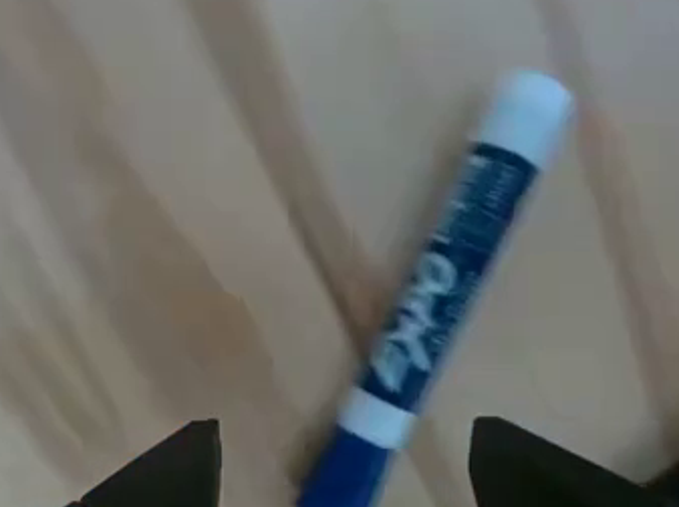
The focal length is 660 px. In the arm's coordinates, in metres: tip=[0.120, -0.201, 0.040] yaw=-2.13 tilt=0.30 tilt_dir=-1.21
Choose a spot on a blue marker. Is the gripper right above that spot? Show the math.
Blue marker: pixel (436, 314)
Where the gripper would land: (292, 388)
Gap right in the picture ≈ 0.031 m
Gap up in the picture ≈ 0.020 m
Picture right, in the arm's axes = (cos(yaw), sin(yaw)) = (cos(-2.13), sin(-2.13)) = (-0.531, -0.848)
Picture up, in the arm's axes = (-sin(yaw), cos(yaw)) = (0.848, -0.531)
Move = gap right * picture right + gap up * picture up = 0.031 * (-0.531, -0.848) + 0.020 * (0.848, -0.531) = (0.000, -0.037) m
New position = tip + move = (0.120, -0.201) + (0.000, -0.037) = (0.120, -0.238) m
Distance to move = sqrt(0.000^2 + (-0.037)^2) = 0.037 m
Lined up (within 0.02 m)? 0.037 >= 0.02, so no
